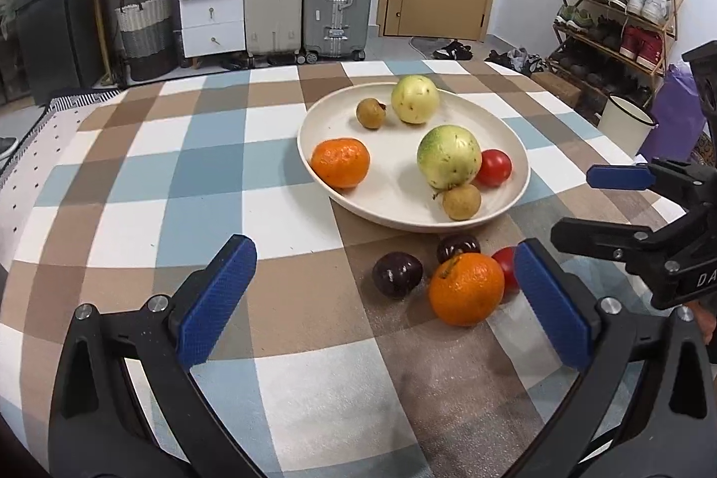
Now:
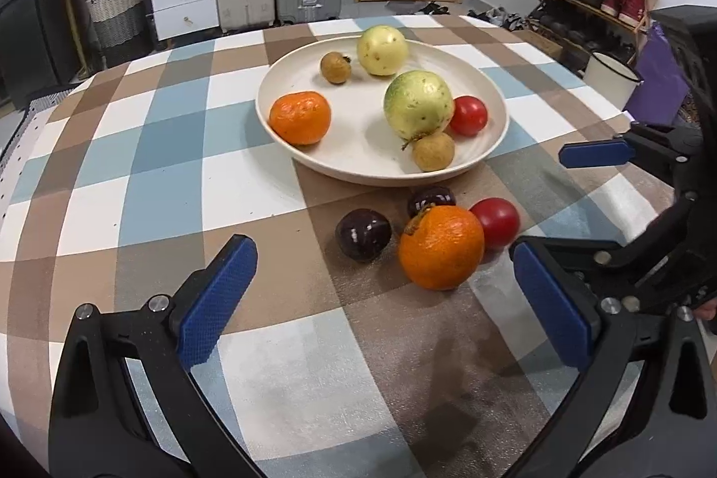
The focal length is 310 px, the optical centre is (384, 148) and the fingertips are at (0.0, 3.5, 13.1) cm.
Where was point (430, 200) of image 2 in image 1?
[458, 246]
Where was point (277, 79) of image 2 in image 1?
[316, 121]
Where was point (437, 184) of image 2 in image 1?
[464, 232]
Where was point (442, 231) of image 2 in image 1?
[470, 276]
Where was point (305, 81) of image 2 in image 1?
[342, 124]
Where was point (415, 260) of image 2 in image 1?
[443, 300]
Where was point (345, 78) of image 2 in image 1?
[379, 124]
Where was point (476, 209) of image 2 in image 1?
[498, 256]
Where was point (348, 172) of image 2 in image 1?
[384, 217]
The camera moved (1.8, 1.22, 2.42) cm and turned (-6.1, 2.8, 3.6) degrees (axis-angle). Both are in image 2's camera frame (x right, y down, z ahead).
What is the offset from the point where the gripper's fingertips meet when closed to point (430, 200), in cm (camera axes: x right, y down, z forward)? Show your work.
Match in image 1: (458, 246)
Lens distortion: too large to triangulate
Depth: about 21.4 cm
Right of the camera = (x - centre x) * depth / focal length = (430 - 384) * 21.4 / 310 = 3.2 cm
Down from the camera = (y - centre y) * depth / focal length = (200 - 148) * 21.4 / 310 = 3.6 cm
Offset = (right, down, depth) - fingertips = (3.2, 3.6, 21.4) - (0.0, 3.5, 13.1) = (3.2, 0.1, 8.3) cm
Is that point where the fingertips would close? no
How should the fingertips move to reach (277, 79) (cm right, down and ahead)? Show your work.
Match in image 1: (316, 121)
Lens distortion: too large to triangulate
Depth: about 31.7 cm
Right of the camera: about -11.6 cm
Down from the camera: about -7.5 cm
Offset = (right, down, depth) - fingertips = (-11.6, -7.5, 31.7) - (0.0, 3.5, 13.1) = (-11.6, -11.0, 18.6) cm
Is that point where the fingertips would close? no
